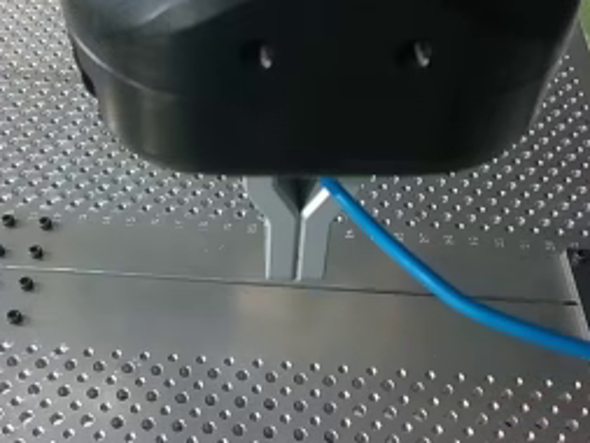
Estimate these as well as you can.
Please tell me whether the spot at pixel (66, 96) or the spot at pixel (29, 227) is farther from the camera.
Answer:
the spot at pixel (66, 96)
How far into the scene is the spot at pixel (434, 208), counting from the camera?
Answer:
23.9 inches
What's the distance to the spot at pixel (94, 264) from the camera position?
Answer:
21.3 inches
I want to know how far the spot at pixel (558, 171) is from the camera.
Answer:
25.5 inches
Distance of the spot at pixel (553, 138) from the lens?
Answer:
26.6 inches
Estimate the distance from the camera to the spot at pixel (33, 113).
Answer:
25.5 inches
